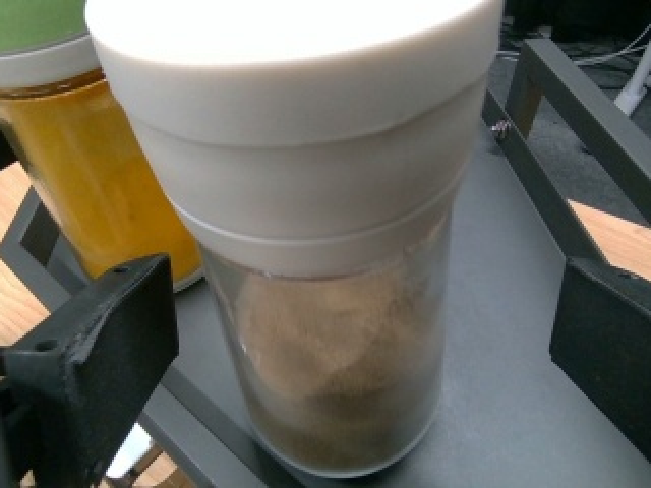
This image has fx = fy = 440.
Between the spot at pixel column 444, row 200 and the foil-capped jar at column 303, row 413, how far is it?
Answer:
Not in the image
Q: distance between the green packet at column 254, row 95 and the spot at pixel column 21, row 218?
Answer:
Can't see any green packet
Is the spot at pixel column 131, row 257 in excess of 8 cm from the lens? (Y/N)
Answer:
Y
